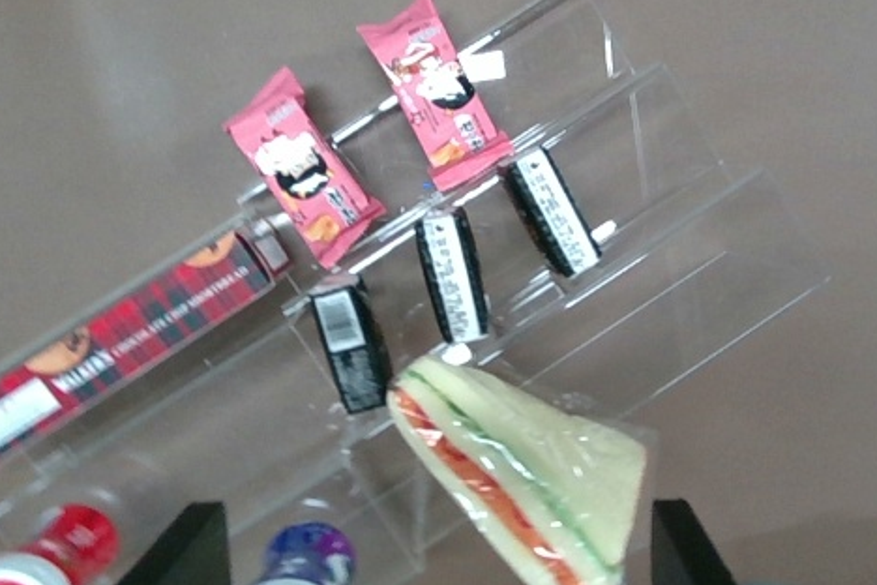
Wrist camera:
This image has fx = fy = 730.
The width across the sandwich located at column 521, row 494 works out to 3.2 inches.
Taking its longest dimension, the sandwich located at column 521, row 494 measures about 5.0 inches.
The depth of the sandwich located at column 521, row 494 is 13.2 inches.
